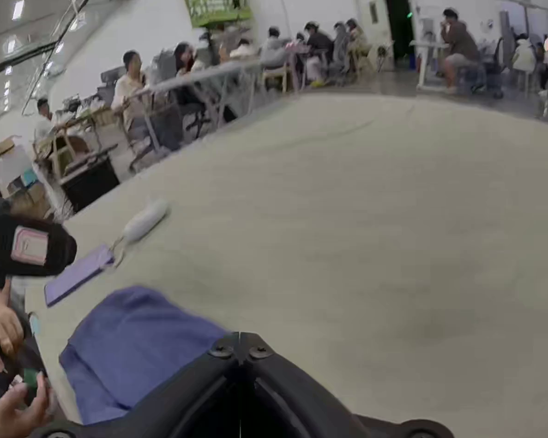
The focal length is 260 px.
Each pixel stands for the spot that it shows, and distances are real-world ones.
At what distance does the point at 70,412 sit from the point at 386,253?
1.512 ft

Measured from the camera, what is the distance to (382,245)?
35.8 cm

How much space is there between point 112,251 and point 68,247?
0.943ft

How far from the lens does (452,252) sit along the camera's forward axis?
31.7 cm

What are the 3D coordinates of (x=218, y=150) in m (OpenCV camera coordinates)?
(-0.177, -0.224, 0.815)

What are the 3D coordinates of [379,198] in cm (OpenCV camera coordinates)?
(18.9, -3.6, 44.8)

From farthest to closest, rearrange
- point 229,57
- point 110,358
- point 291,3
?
point 291,3 → point 229,57 → point 110,358

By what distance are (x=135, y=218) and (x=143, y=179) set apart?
1.065ft

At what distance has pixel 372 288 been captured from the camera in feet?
0.994

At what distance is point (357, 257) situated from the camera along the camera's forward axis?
1.144 feet

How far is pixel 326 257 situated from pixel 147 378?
0.881 feet

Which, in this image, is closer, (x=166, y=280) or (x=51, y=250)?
(x=51, y=250)

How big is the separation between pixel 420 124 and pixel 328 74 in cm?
418.2

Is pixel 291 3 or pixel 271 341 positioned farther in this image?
pixel 291 3

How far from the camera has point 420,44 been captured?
2.980 metres

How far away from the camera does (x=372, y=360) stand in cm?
23.0

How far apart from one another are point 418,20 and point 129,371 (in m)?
7.144

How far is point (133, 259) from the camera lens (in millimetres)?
422

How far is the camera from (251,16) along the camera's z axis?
617.1 cm

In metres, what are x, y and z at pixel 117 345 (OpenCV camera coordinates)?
(-0.179, 0.150, 0.246)

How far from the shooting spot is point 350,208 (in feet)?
1.445

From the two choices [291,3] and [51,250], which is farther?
[291,3]

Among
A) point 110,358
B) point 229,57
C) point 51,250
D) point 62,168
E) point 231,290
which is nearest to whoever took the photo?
point 51,250
